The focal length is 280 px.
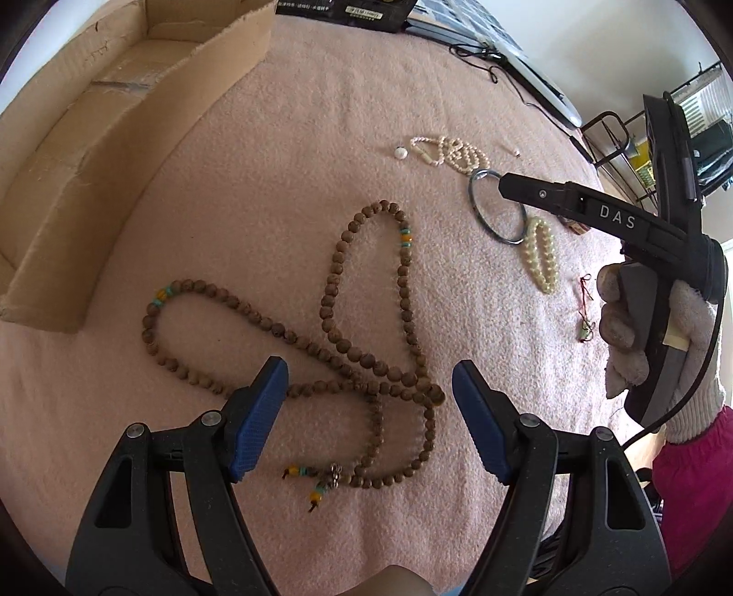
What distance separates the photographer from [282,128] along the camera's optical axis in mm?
163

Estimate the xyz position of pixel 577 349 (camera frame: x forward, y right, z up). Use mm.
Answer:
(222, 211, -60)

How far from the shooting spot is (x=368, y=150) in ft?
0.595

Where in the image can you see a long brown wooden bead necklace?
(348, 339)

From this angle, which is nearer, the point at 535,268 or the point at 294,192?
the point at 294,192

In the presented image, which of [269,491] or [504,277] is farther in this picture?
[504,277]

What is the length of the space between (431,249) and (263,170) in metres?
0.116

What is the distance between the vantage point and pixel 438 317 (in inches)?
6.63

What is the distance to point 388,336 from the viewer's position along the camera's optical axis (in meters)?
0.154

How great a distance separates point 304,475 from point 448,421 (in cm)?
9.0

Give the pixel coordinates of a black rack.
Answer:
[627,136]

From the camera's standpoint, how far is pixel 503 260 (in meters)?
0.203

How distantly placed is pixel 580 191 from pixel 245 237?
18.1 centimetres

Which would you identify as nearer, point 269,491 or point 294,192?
point 269,491

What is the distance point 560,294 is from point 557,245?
0.053 metres

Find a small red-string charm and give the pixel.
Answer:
(585, 316)

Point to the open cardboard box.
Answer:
(92, 137)

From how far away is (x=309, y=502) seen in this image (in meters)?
0.116

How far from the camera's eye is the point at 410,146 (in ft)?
0.650

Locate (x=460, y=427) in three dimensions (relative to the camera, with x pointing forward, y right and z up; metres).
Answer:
(0.156, 0.059, -0.087)

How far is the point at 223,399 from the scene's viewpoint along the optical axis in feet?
0.386
